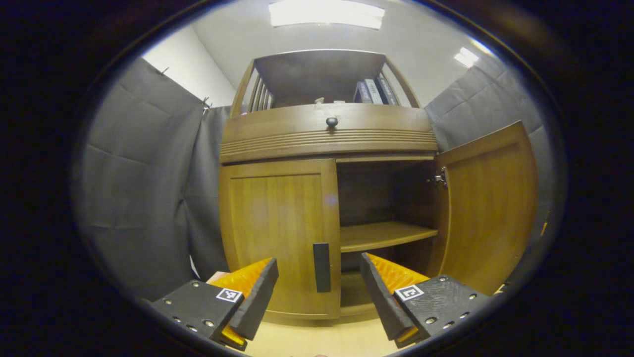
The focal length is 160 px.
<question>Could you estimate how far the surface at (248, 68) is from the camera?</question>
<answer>0.514 m</answer>
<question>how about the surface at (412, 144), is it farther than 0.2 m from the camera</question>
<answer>yes</answer>
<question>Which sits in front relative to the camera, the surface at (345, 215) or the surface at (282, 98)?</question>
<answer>the surface at (345, 215)</answer>
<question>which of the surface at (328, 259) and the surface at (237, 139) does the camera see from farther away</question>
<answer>the surface at (237, 139)</answer>
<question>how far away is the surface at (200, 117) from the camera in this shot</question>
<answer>1.037 m</answer>
